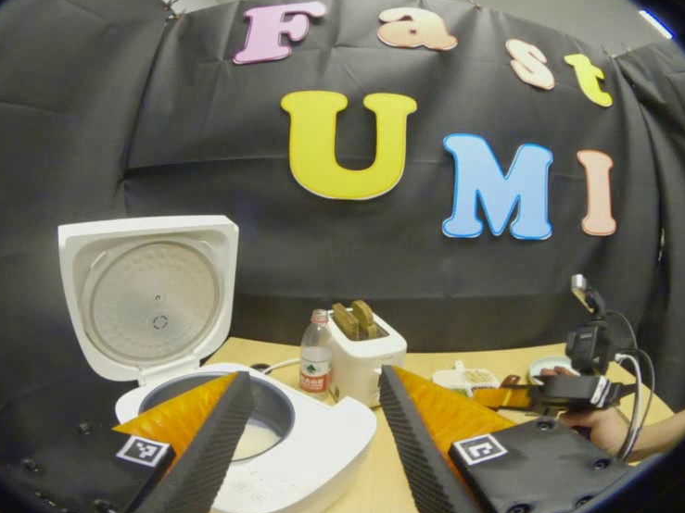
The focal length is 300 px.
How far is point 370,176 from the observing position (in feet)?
2.471

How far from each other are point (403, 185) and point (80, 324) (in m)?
0.770

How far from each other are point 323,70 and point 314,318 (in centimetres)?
75.7

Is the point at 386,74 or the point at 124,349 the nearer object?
the point at 124,349

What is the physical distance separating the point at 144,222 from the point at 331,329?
469mm

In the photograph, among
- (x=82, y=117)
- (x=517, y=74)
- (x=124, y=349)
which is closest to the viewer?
(x=124, y=349)

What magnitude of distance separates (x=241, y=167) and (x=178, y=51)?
0.604 meters

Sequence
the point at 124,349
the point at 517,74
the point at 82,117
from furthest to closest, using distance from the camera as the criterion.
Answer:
the point at 517,74 → the point at 82,117 → the point at 124,349

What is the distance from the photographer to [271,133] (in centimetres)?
72.8

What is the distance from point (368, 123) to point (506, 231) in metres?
0.529

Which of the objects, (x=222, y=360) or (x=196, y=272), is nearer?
(x=196, y=272)

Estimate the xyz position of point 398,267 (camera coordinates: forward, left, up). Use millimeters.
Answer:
(804, -154, -34)

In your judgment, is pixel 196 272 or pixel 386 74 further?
pixel 386 74

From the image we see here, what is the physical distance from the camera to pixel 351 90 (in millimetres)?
706

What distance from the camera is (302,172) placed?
2.453 feet

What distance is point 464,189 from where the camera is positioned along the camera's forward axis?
2.476ft

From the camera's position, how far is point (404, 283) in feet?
2.666

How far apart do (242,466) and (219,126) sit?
2.873 feet

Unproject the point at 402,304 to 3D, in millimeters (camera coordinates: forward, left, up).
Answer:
(824, -173, -155)

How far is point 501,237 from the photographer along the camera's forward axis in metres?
0.780

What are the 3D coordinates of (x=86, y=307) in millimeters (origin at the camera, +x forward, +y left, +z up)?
(247, 299, -74)

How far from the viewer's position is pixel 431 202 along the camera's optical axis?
2.523 ft

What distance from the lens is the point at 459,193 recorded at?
75.8 cm
